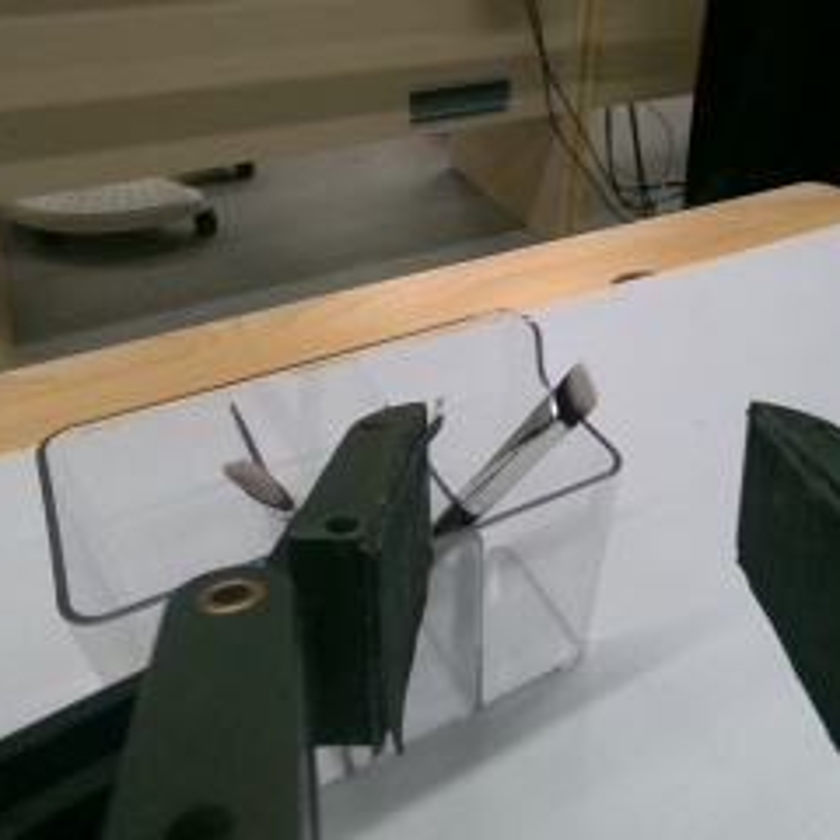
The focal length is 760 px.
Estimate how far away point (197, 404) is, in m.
0.19
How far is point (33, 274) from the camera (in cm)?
159.9
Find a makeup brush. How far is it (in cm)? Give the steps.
Pixel: (463, 512)
Opposite edges: (452, 530), (589, 380)
Apparent size = sqrt((589 - 452)^2 + (530 - 380)^2) = 203 px
Real size ≈ 4.9 cm
Distance = focal length * real size / apparent size = 760 * 4.9 / 203 = 18.3 cm
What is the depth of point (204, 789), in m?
0.05
